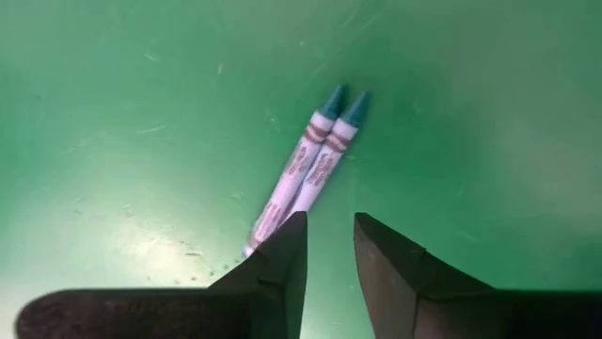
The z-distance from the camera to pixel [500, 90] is 104 millimeters.
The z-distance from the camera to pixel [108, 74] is 133 millimeters.
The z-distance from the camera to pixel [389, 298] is 73 millimeters.
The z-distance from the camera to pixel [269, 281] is 60 millimeters.
